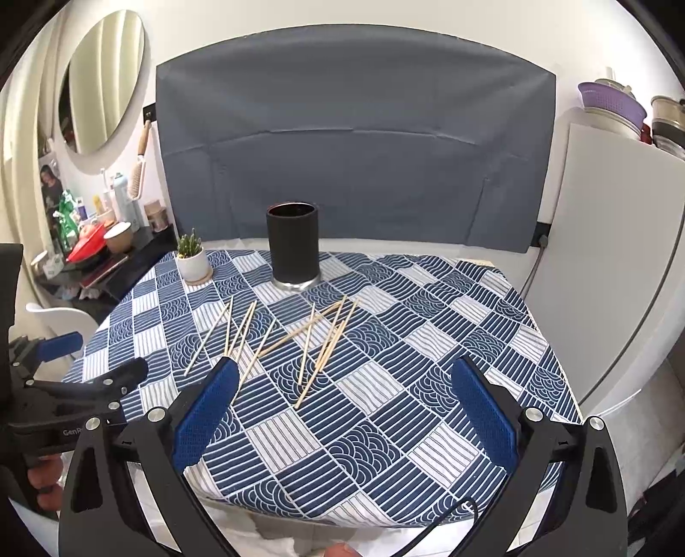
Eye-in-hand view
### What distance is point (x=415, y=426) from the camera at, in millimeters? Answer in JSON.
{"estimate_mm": 309}

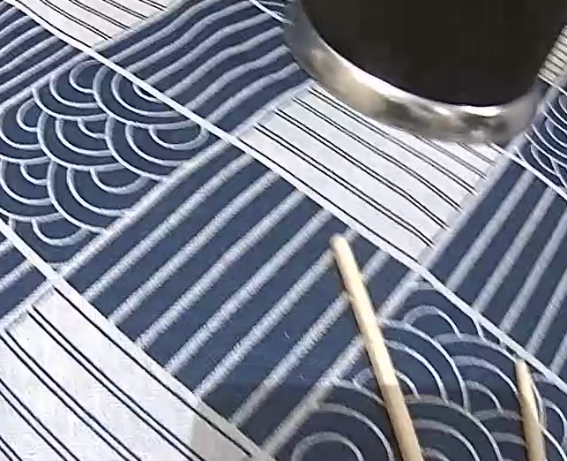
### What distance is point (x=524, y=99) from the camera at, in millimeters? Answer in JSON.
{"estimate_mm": 208}

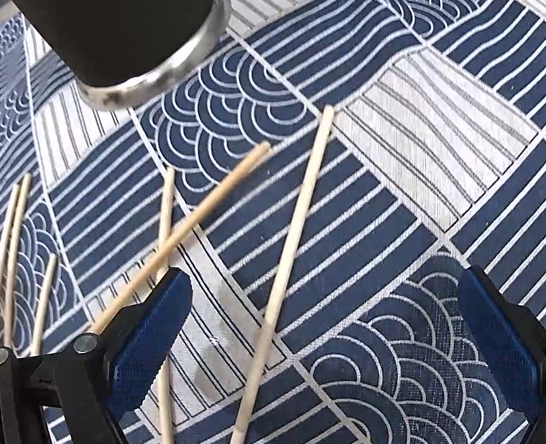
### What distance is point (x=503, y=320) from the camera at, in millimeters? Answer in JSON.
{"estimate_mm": 75}

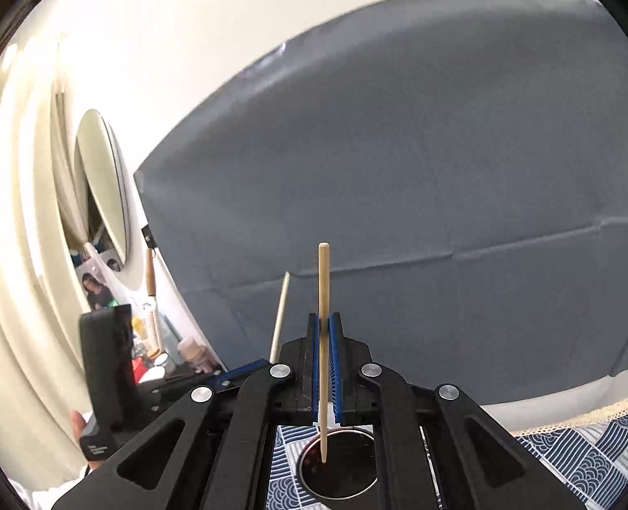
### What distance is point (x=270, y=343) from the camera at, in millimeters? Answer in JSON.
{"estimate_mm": 461}

